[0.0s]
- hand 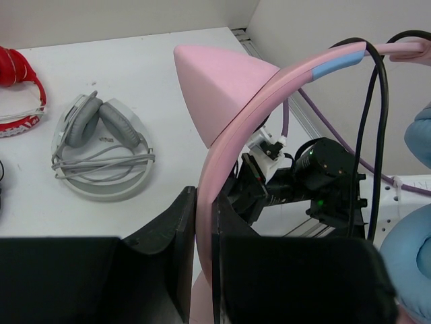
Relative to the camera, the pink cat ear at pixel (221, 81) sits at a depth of 4.5 inches.
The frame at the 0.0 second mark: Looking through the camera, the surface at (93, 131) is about 23.0 inches away.
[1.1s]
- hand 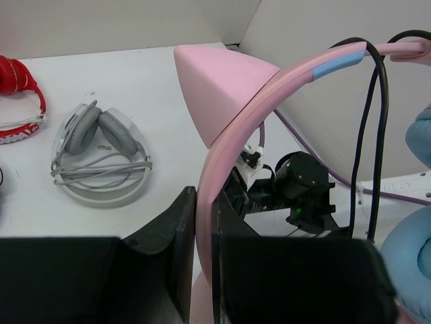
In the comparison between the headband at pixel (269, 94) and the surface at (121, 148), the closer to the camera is the headband at pixel (269, 94).
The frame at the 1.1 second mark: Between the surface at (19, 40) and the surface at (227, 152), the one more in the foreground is the surface at (227, 152).
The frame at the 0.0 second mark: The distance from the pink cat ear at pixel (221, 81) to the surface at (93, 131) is 21.5 inches.
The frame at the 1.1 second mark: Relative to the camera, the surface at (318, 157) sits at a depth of 34.6 inches.
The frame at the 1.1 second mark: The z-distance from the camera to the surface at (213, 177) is 4.7 inches.
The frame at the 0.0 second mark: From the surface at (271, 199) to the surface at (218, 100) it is 11.2 inches.
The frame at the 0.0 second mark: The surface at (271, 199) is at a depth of 14.9 inches.
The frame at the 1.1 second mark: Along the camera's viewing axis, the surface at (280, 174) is 15.8 inches out.
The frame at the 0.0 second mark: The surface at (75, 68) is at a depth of 26.1 inches.
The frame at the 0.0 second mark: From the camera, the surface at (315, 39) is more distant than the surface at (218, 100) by 26.6 inches.
